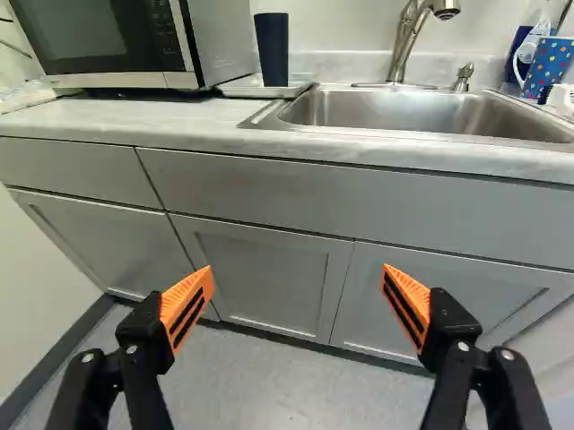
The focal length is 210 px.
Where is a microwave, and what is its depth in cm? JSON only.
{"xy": [91, 44], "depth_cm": 55.3}
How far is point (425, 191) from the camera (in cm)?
34.1
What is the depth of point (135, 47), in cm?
53.4
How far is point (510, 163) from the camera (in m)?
0.289
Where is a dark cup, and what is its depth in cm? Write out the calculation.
Location: (272, 26)
Edge pixels: (258, 49), (287, 49)
Size in the image = 287 - 258 = 29 px
Physical size ≈ 7.5 cm
Distance = focal length × physical size / size in the image = 210 × 7.5 / 29 = 54.3 cm
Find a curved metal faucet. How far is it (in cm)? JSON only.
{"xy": [415, 21], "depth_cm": 56.6}
